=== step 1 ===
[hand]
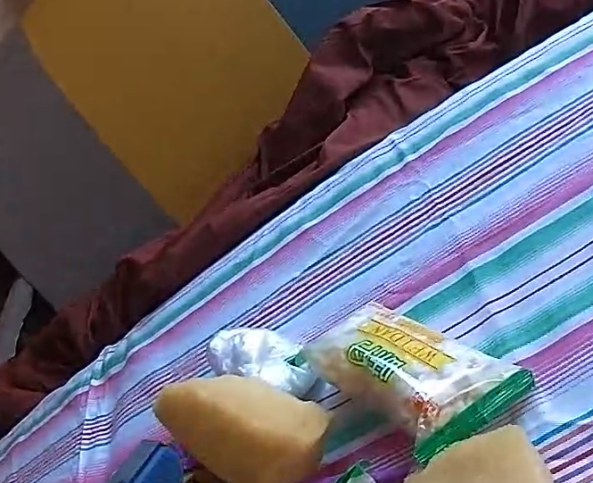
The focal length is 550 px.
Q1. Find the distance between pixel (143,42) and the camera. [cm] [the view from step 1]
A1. 85.6 cm

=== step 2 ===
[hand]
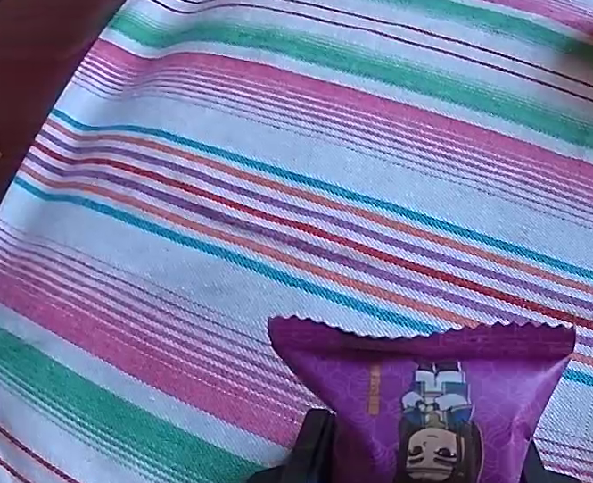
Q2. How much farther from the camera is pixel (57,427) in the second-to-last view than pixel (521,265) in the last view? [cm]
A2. 35.0 cm

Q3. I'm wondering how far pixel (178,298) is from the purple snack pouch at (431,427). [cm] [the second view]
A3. 8.0 cm

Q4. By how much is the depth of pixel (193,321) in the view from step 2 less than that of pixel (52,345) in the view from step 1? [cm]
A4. 51.7 cm

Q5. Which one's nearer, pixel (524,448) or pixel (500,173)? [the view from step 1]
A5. pixel (524,448)

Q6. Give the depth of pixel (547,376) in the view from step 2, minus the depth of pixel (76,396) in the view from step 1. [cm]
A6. -40.1 cm

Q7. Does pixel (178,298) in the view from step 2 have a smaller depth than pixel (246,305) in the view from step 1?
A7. yes

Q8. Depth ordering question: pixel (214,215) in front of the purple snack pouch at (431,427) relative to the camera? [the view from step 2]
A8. no

